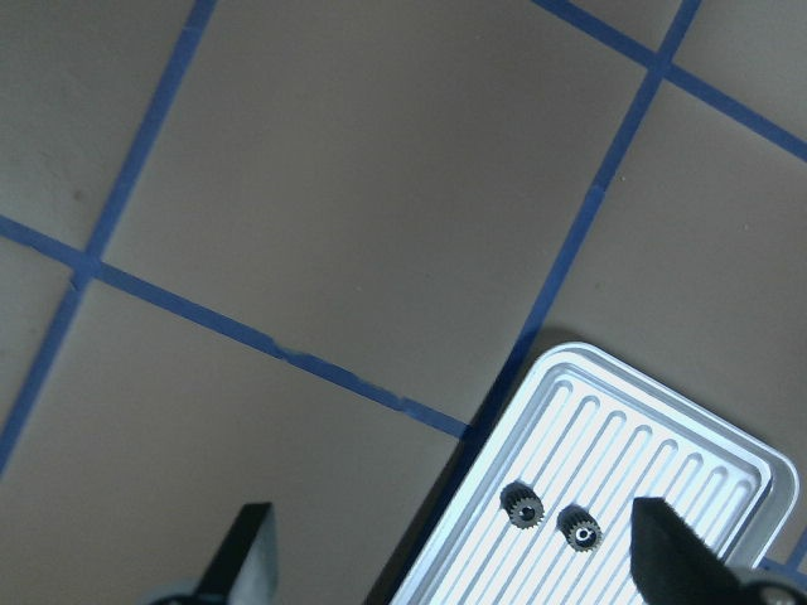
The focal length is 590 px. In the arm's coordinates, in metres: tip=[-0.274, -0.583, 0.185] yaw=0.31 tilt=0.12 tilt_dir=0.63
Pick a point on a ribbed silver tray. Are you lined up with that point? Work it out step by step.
Ribbed silver tray: pixel (593, 434)
Spot straight below the gripper: (392, 379)
Error right in the picture: about 0.122 m
Error up in the picture: about -0.039 m
Picture right, in the arm's axes = (cos(yaw), sin(yaw)) = (cos(0.31), sin(0.31)) = (0.952, 0.305)
Picture up, in the arm's axes = (-sin(yaw), cos(yaw)) = (-0.305, 0.952)
Move = error right * picture right + error up * picture up = 0.122 * (0.952, 0.305) + (-0.039) * (-0.305, 0.952) = (0.128, 0.000) m
Target = tip + move = (-0.274, -0.583) + (0.128, 0.000) = (-0.146, -0.583) m
Length of the move = sqrt(0.128^2 + 0.000^2) = 0.128 m
Lined up (within 0.02 m)? 0.128 >= 0.02, so no
